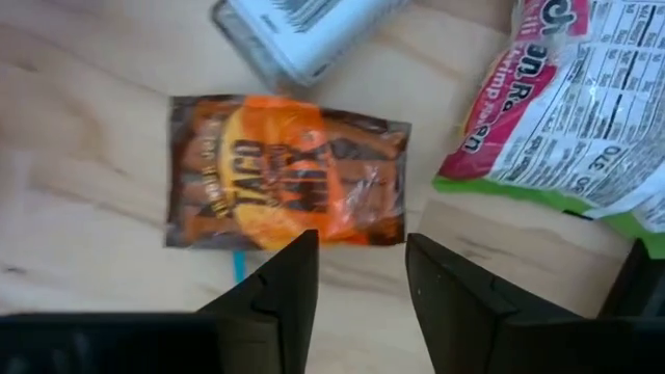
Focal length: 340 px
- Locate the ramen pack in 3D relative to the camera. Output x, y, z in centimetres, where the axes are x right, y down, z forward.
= [9.7, -3.7, 13.0]
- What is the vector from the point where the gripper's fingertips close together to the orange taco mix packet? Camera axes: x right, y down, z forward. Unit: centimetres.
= [-3.2, -1.9, 5.0]
